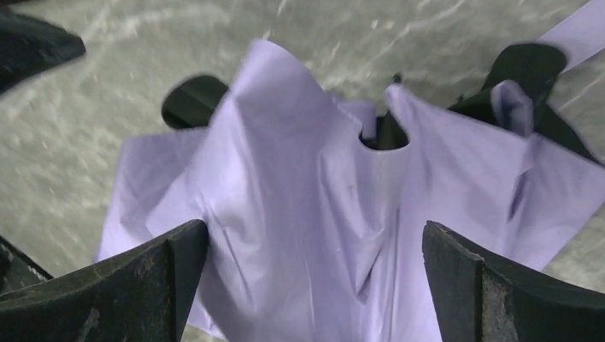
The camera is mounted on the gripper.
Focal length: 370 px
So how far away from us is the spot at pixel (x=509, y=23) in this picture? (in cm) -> Approximately 24.0 cm.
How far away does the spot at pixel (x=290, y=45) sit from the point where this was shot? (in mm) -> Approximately 288 mm.
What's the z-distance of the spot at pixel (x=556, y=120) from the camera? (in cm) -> Approximately 23.4 cm.
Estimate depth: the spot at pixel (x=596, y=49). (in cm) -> Approximately 22.6 cm.
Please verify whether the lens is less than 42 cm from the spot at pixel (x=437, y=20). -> Yes.
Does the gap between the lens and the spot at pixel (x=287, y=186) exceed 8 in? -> No.
